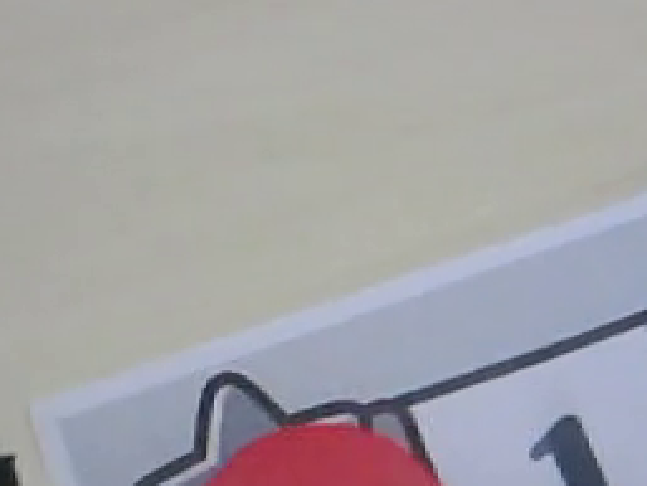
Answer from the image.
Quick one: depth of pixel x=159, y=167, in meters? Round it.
0.22m
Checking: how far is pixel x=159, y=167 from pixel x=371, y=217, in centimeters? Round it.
4cm
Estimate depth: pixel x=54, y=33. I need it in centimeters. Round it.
23cm
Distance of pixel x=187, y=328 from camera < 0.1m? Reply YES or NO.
NO
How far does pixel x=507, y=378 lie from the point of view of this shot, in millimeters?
209mm
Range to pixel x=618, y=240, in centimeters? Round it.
22cm
